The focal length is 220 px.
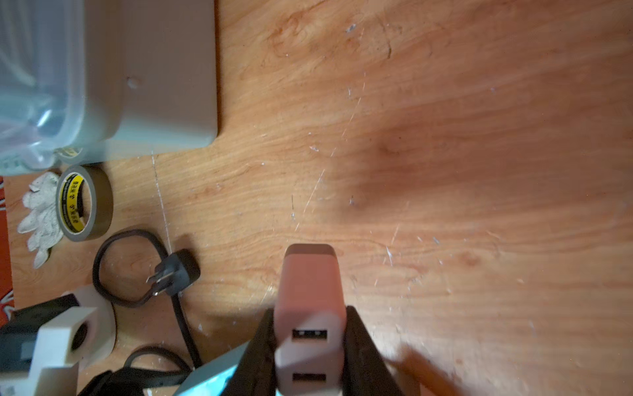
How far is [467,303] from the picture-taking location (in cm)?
13.6

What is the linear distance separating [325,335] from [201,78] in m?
0.203

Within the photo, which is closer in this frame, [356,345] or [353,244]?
[356,345]

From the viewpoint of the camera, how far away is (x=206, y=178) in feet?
0.753

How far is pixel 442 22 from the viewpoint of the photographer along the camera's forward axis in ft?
0.457

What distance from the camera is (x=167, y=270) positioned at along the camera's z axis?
0.222 metres

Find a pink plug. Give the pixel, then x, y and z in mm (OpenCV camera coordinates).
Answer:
[309,284], at (0, 31, 80)

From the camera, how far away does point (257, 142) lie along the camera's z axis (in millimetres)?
201

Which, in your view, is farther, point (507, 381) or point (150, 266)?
point (150, 266)

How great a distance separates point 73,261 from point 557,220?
58.3cm

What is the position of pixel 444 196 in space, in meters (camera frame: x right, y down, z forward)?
(0.086, 0.002, 0.141)

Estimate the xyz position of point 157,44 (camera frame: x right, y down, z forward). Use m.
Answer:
(-0.103, -0.095, 0.151)

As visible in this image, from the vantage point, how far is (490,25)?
129 mm

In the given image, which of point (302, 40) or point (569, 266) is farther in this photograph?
point (302, 40)

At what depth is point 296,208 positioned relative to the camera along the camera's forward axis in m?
0.186

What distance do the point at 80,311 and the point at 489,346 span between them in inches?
11.86

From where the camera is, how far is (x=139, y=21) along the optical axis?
139 mm

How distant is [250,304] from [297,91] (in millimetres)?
183
